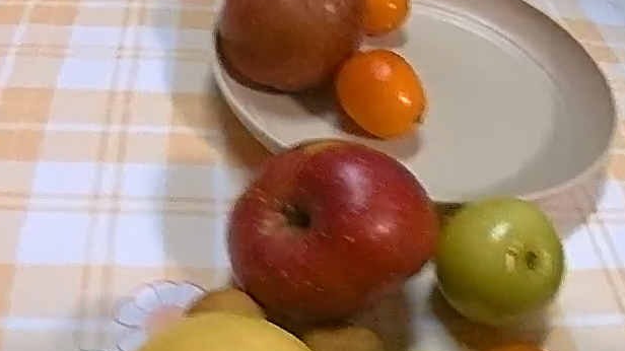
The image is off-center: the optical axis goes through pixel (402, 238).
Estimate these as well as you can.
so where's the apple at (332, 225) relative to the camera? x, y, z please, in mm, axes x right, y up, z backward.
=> [-14, 2, -232]
